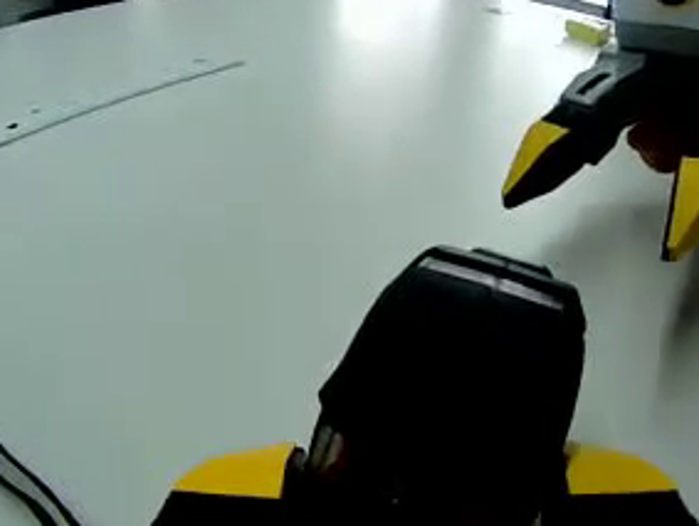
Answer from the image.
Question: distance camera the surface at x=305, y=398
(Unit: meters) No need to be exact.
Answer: 0.18 m.

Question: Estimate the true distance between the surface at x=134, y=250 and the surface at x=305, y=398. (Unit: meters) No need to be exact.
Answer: 0.12 m.

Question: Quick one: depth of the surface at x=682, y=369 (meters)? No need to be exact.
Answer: 0.19 m.

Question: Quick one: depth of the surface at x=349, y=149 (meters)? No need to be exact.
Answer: 0.35 m.

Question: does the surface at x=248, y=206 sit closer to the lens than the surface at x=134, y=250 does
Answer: No.

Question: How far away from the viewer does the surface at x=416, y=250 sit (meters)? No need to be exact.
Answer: 0.26 m.

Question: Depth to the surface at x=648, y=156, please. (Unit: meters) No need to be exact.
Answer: 0.27 m.

